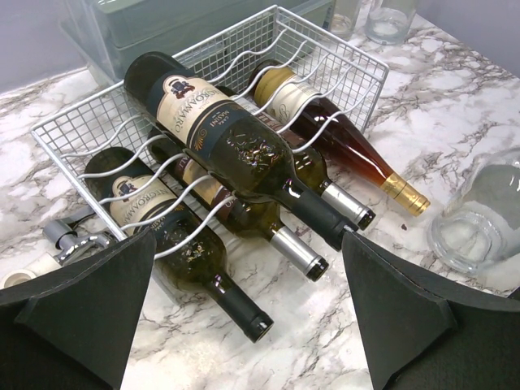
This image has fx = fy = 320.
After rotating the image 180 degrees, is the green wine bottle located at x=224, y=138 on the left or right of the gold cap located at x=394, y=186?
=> right
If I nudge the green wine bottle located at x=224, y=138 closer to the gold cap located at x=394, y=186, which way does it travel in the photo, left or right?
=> right
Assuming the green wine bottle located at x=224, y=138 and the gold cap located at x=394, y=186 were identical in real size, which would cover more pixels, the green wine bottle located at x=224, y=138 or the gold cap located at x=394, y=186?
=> the green wine bottle
